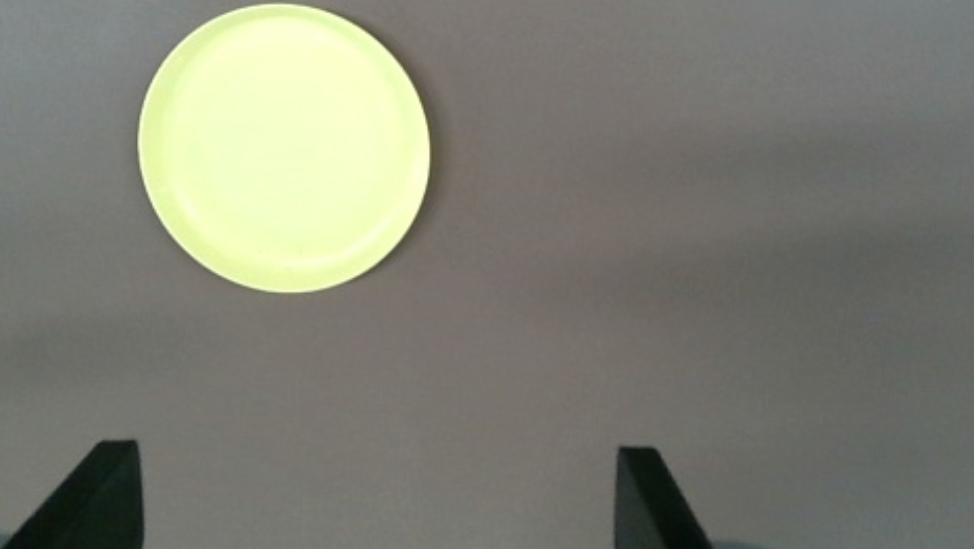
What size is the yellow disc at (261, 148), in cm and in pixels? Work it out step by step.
Physical span ≈ 19.0 cm
Edge pixels: (138, 148), (428, 148)
Apparent span = 428 - 138 = 290 px
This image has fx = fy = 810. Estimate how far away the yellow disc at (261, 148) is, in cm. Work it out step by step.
Distance from the camera = focal length · physical span / apparent span = 810 · 19.0 / 290 = 53.1 cm
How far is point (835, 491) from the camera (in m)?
0.550
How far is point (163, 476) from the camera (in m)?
0.575
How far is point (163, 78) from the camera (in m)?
0.516
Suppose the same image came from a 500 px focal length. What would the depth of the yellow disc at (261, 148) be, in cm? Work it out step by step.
Distance from the camera = focal length · physical span / apparent span = 500 · 19.0 / 290 = 32.8 cm
